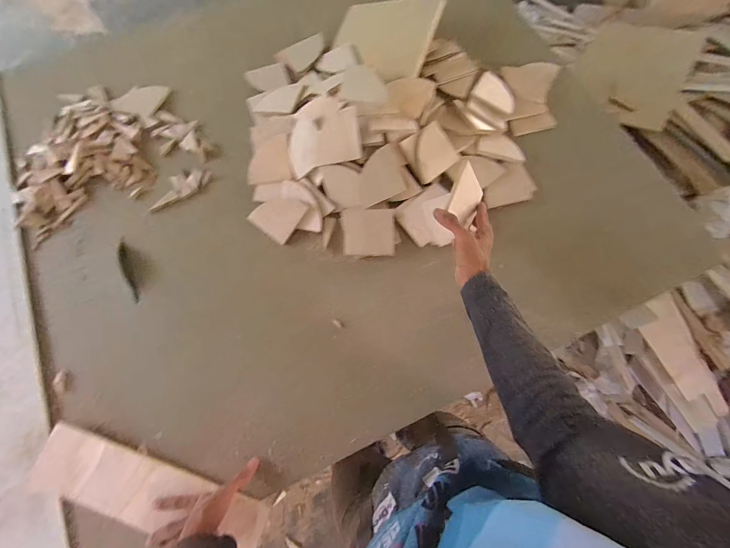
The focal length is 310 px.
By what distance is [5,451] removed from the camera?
0.557 m

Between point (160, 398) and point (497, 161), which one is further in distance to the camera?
point (497, 161)

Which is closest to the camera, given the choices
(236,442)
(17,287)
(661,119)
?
(236,442)

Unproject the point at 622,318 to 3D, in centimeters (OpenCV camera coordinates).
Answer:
(83.0, 14.4, 100.3)

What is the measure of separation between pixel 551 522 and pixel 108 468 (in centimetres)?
67.9

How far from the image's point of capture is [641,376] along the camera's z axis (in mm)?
1117

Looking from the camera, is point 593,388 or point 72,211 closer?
point 72,211

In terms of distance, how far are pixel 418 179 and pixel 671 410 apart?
50.45 inches

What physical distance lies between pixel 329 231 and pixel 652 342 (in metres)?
1.101

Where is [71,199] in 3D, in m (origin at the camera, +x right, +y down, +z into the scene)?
(-0.650, -0.166, 0.689)

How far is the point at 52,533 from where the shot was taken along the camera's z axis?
520mm

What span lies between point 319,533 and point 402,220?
1.232 meters

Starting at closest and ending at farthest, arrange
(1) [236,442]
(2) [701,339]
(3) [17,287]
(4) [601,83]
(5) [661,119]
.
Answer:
(1) [236,442] → (3) [17,287] → (2) [701,339] → (5) [661,119] → (4) [601,83]

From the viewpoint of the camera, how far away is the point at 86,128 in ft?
2.361

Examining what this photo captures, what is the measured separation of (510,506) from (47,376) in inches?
31.68

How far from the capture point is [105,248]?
66.9cm

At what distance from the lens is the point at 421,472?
463 mm

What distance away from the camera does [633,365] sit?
3.670ft

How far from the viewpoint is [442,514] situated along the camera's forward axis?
34.8 cm

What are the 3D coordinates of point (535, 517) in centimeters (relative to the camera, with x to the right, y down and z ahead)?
(14.2, 20.2, 25.8)

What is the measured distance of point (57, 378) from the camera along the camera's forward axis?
597 millimetres

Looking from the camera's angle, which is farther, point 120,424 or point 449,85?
point 449,85

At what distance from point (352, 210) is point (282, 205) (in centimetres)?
15.2
